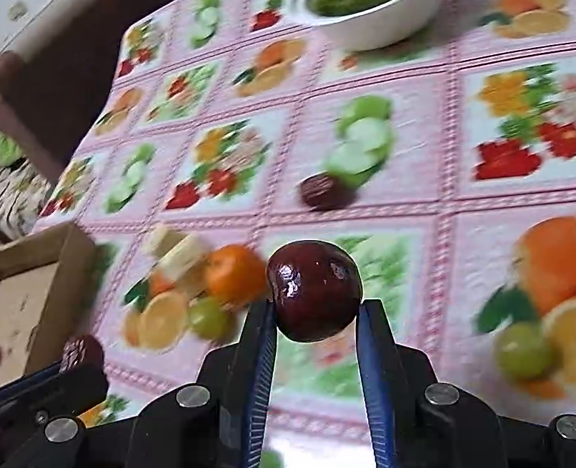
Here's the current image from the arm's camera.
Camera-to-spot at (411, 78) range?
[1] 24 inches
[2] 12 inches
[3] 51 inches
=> [2] 12 inches
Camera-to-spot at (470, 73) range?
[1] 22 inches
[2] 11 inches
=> [2] 11 inches
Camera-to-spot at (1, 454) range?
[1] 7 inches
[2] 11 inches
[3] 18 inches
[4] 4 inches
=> [4] 4 inches
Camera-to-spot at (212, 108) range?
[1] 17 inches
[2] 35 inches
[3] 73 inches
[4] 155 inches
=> [1] 17 inches
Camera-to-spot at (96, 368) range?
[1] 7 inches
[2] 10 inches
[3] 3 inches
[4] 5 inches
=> [1] 7 inches
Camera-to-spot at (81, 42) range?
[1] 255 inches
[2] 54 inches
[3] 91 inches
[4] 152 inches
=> [2] 54 inches
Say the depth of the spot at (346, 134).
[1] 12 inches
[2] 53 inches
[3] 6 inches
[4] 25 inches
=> [1] 12 inches
